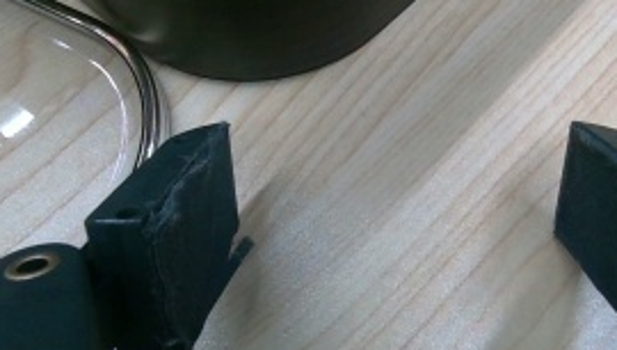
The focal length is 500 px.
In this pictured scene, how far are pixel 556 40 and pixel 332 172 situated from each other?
6.7 centimetres

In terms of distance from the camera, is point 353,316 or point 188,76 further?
point 188,76

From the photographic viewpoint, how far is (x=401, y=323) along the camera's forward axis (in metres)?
0.09

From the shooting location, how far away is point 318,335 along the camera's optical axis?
0.311ft

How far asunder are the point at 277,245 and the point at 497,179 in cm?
4.9

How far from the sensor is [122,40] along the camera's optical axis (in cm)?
12.6

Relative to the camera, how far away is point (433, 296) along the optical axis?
9.5 centimetres

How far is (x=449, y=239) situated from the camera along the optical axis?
100 mm

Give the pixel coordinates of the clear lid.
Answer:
(7, 94)

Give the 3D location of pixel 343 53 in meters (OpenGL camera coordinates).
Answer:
(0.009, 0.029, -0.120)

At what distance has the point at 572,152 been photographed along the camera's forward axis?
7.9 cm

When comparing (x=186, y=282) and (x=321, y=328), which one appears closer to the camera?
(x=186, y=282)

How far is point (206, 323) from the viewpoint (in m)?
0.10

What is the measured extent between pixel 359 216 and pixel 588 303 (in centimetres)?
4.9

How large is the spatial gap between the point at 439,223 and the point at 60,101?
0.09 meters

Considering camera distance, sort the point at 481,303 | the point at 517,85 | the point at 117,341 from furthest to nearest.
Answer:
the point at 517,85
the point at 481,303
the point at 117,341

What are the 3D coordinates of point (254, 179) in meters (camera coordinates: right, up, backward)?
(-0.011, -0.001, -0.110)

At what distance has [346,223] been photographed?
0.340 ft
